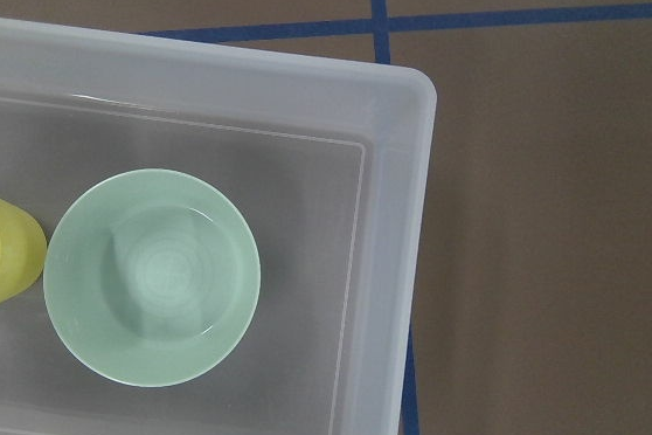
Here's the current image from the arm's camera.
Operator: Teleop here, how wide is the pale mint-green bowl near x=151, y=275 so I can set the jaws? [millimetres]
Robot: Around 119 mm
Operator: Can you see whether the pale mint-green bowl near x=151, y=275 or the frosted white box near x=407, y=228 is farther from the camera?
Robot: The pale mint-green bowl
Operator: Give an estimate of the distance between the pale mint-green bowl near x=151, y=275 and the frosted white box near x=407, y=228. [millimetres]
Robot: Around 171 mm
